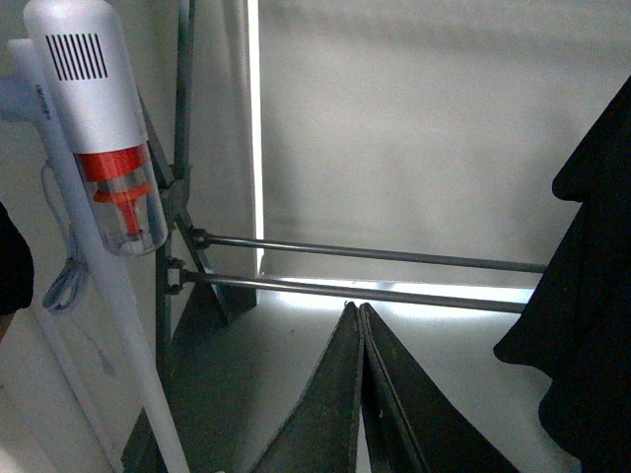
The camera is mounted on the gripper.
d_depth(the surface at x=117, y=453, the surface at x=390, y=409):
37.9 inches
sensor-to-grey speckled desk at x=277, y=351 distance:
Grey speckled desk not found
